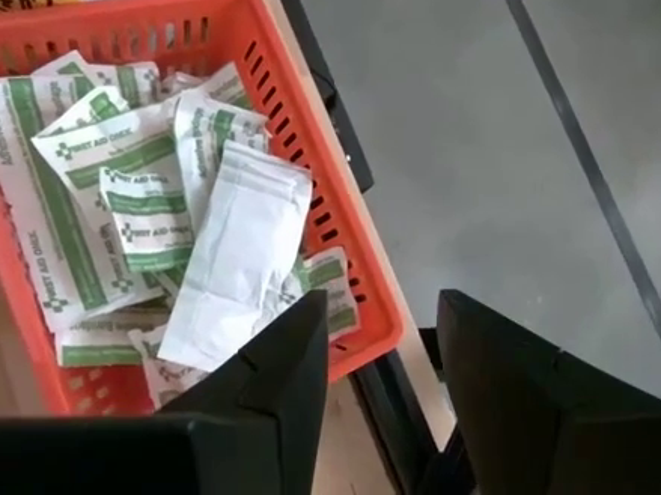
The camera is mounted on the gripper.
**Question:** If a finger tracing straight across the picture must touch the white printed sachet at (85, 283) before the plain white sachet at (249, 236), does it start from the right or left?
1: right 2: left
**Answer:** 2

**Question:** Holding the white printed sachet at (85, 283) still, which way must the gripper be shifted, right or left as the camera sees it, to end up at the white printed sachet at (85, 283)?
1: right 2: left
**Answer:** 2

